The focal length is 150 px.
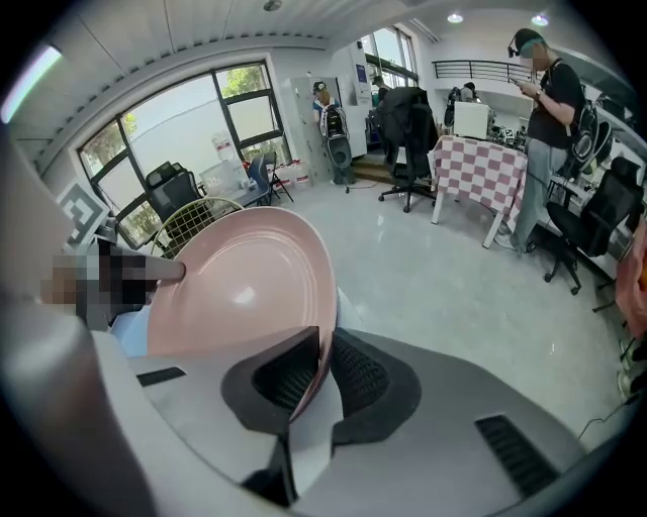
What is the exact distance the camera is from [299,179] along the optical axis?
2369 mm

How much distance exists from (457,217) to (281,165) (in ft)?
9.041

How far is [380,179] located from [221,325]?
8.048 ft

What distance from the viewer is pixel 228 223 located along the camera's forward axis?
0.612 feet

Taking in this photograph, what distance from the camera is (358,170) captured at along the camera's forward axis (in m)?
2.391

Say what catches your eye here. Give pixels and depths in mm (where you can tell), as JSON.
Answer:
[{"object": "pink plate", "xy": [238, 288], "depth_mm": 166}, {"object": "checked table", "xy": [486, 166]}]

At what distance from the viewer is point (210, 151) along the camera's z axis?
1889mm

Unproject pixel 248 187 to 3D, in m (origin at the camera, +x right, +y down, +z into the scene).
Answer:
(-0.990, -0.855, 1.739)

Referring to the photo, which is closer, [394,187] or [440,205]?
[440,205]

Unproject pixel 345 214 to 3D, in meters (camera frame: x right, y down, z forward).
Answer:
(0.208, -0.433, 1.625)

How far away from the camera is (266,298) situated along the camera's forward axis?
15.5cm

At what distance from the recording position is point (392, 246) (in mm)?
1141

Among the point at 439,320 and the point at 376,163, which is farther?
the point at 376,163

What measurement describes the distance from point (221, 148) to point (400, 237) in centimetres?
244.3

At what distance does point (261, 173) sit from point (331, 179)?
5.335 feet

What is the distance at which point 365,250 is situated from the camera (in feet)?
3.870

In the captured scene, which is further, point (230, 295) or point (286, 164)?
point (286, 164)

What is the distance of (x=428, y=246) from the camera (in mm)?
1051
